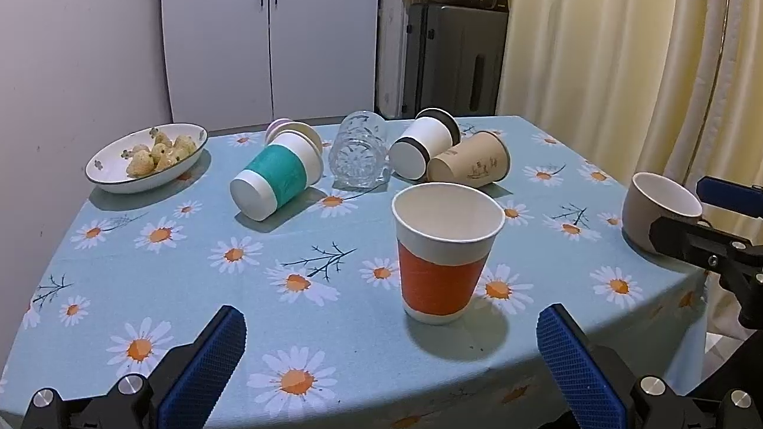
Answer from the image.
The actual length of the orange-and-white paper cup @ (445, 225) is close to 4 in.
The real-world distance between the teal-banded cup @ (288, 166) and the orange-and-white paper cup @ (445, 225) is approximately 7 in.
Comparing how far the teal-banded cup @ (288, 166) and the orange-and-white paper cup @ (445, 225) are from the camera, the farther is the teal-banded cup.
